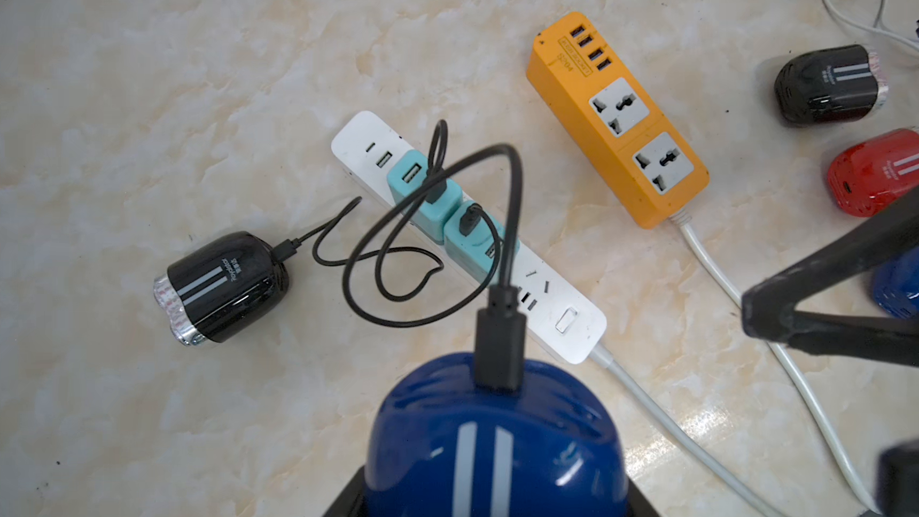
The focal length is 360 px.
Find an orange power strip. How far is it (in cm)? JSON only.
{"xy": [637, 150], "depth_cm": 25.5}
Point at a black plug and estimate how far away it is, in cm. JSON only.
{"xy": [495, 339], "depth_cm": 7.0}
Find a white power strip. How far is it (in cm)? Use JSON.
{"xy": [566, 322], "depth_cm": 23.9}
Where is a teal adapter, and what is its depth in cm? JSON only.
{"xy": [406, 177], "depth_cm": 20.5}
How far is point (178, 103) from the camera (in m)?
0.27
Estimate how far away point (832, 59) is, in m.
0.28
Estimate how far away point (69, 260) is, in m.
0.25
